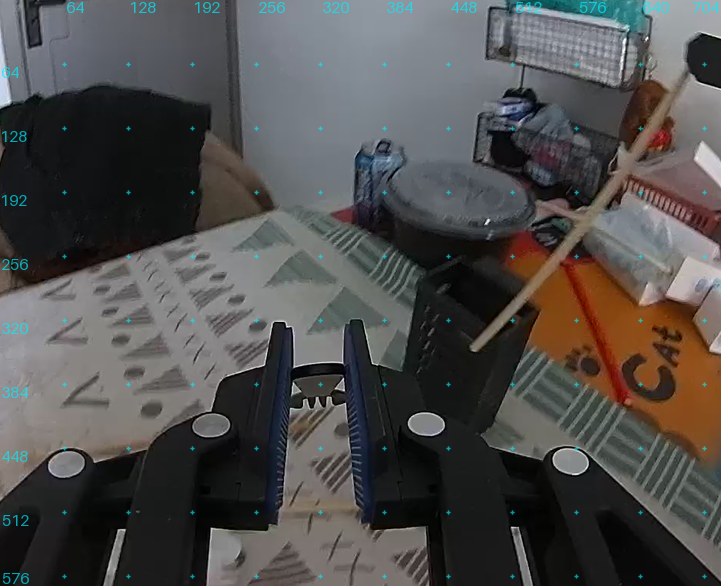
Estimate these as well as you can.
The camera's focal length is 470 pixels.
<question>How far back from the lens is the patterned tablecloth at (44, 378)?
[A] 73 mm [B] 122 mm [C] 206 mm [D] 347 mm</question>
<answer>[D] 347 mm</answer>
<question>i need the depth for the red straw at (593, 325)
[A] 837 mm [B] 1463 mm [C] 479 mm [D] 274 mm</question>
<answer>[C] 479 mm</answer>
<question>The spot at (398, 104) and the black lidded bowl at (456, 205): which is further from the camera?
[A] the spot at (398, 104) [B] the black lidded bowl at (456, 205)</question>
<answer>[A] the spot at (398, 104)</answer>
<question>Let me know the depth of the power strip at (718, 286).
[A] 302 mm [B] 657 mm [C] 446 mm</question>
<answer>[C] 446 mm</answer>
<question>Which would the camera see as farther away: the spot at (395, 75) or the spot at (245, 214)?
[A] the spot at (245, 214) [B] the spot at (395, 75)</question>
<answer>[B] the spot at (395, 75)</answer>
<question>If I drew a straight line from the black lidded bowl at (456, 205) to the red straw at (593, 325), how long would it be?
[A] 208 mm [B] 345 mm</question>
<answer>[A] 208 mm</answer>
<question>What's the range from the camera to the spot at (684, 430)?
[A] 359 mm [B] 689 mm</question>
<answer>[A] 359 mm</answer>
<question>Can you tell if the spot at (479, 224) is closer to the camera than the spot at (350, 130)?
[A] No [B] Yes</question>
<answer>[B] Yes</answer>
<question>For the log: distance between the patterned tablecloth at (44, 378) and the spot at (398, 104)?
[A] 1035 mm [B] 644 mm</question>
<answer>[A] 1035 mm</answer>
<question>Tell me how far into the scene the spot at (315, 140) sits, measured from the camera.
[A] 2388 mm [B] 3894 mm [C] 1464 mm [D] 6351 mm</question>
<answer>[C] 1464 mm</answer>
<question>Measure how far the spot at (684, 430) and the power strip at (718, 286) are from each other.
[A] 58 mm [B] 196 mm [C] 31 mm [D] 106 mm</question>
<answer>[B] 196 mm</answer>
